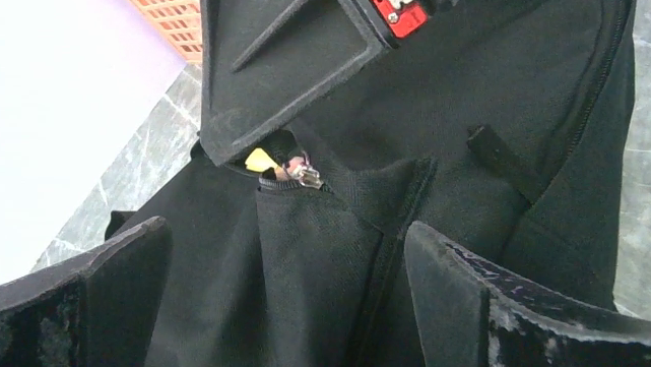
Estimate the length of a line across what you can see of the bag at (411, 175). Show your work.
Actual span ≈ 25.5 cm
Edges: (176, 175), (621, 175)
Apparent span = 621 − 176 = 445 px
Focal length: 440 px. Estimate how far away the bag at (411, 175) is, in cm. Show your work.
Distance = focal length × actual span / apparent span = 440 × 25.5 / 445 = 25.2 cm
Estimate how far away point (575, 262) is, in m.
0.173
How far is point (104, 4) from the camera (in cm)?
56.1
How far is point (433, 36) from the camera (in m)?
0.265
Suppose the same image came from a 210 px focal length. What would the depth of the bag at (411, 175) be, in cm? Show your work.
Distance = focal length × actual span / apparent span = 210 × 25.5 / 445 = 12.0 cm
